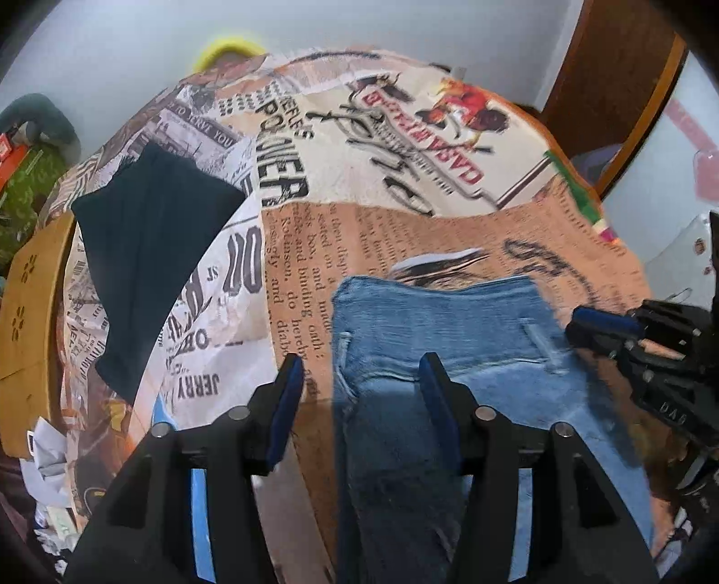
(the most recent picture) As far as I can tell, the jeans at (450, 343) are 0.155 metres from the camera.
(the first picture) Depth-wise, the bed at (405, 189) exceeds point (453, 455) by 0.213 metres.
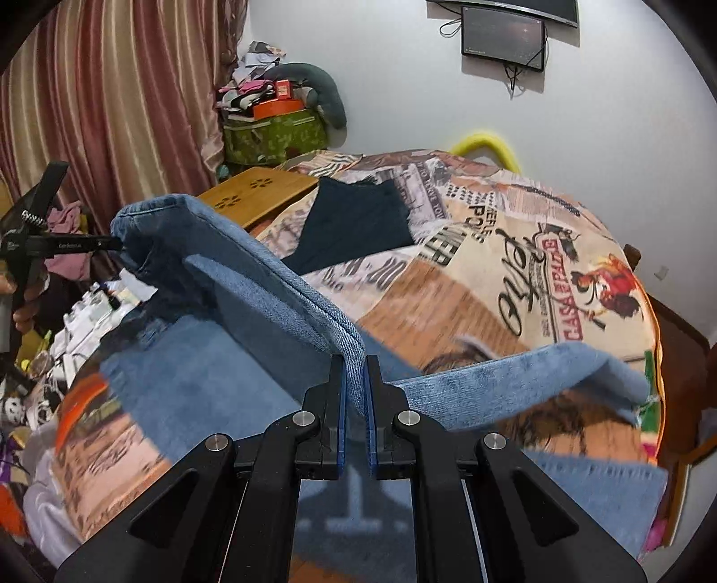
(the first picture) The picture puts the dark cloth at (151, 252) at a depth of 0.233 metres.
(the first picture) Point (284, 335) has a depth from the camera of 0.186 metres.
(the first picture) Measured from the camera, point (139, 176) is 0.277 metres away.
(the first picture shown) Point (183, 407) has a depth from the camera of 0.145 metres.
